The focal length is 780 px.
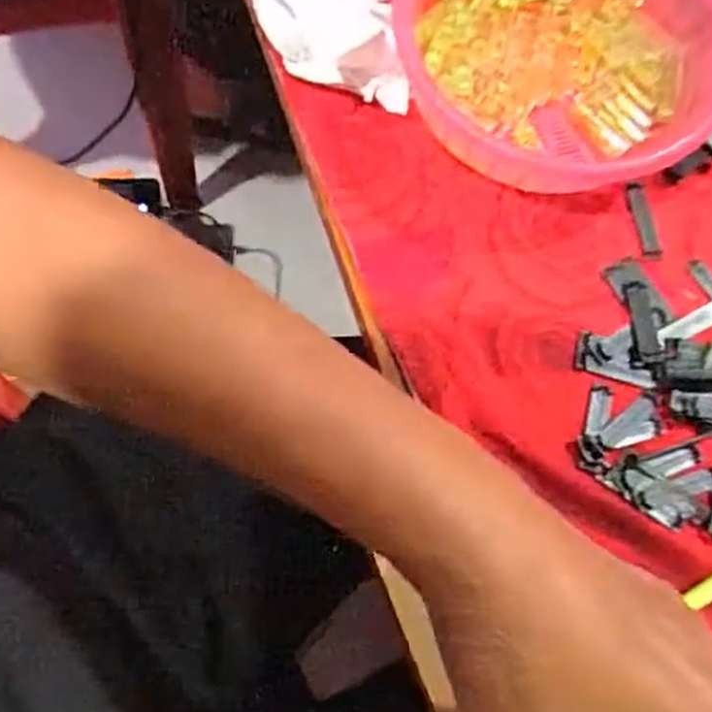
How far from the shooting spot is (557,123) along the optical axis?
445mm

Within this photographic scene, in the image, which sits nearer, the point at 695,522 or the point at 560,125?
the point at 695,522

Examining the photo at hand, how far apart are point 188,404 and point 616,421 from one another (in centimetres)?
24.5

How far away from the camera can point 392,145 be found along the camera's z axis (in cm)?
42.2

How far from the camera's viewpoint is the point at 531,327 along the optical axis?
1.329ft

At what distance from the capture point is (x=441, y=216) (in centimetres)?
41.1

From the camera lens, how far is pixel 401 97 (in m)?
0.425

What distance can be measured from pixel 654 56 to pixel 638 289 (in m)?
0.131

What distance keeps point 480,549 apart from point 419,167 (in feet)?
0.855

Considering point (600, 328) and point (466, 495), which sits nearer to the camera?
point (466, 495)

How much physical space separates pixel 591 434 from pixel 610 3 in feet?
0.789

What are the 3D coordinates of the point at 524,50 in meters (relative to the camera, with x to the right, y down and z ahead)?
(0.090, -0.165, 0.452)

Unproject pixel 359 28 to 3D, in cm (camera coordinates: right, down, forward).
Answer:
(0.0, -16.0, 40.0)

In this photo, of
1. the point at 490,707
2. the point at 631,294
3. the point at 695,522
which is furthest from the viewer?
the point at 631,294

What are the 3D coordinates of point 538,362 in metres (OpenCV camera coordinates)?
(0.090, 0.004, 0.399)

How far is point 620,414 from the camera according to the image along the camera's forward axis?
0.392m

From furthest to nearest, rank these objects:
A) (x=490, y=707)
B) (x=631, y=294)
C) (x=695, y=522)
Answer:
1. (x=631, y=294)
2. (x=695, y=522)
3. (x=490, y=707)

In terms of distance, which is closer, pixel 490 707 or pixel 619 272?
pixel 490 707

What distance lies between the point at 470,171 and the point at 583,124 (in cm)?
7.4

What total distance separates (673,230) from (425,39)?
0.534ft

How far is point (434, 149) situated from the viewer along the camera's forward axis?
422mm

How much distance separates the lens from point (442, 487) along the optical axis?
210 millimetres

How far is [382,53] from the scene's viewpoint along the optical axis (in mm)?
408
